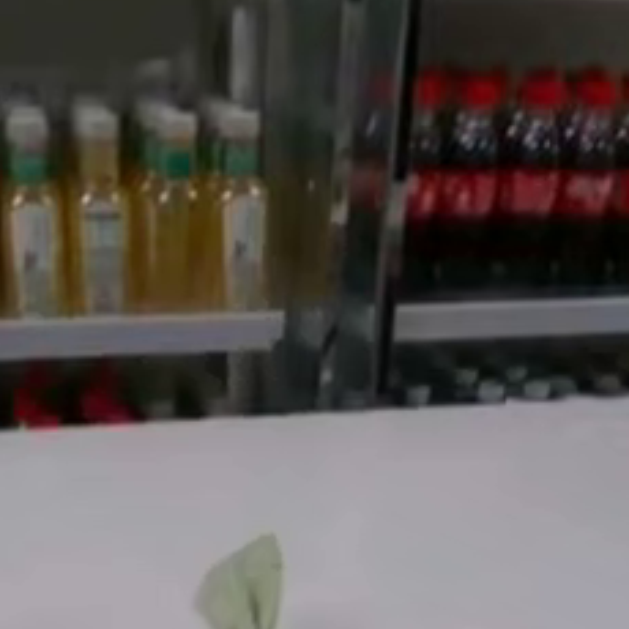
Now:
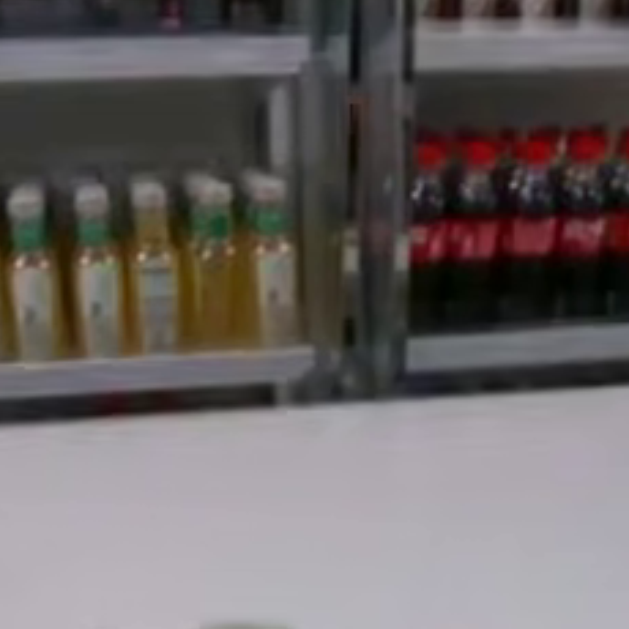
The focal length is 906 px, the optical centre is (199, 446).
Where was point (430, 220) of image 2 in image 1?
[424, 168]
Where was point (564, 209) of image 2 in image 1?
[570, 162]
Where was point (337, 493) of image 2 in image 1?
[401, 565]
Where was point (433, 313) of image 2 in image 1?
[422, 275]
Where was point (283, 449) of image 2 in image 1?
[308, 486]
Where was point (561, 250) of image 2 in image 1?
[565, 209]
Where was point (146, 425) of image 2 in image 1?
[115, 440]
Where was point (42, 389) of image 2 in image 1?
out of view
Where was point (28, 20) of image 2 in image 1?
out of view
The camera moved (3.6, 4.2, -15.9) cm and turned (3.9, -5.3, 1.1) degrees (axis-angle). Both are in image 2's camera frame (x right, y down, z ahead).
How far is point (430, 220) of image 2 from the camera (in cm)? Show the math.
In image 1: (424, 168)
Lens distortion: small
Without the rotation = (424, 168) rotated by (-3.9, 5.3, -1.1) degrees = (505, 223)
Shift in x = 505 - 430 = 75 px
Pixels from centre = 505 - 199 = 306 px
Depth = (focal length × move right - pixels from centre × move ahead) / shift = (906 × 3.6 - 306 × (-15.9)) / 75 = (3261.6 - (-4865.4)) / 75 = 8127 / 75 = 108.4 cm
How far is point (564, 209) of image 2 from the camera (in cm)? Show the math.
In image 1: (570, 162)
Lens distortion: small
Without the rotation = (570, 162) rotated by (-3.9, 5.3, -1.1) degrees = (658, 210)
Shift in x = 658 - 564 = 94 px
Pixels from centre = 658 - 199 = 459 px
Depth = (focal length × move right - pixels from centre × move ahead) / shift = (906 × 3.6 - 459 × (-15.9)) / 94 = (3261.6 - (-7298.1)) / 94 = 10559.7 / 94 = 112.3 cm
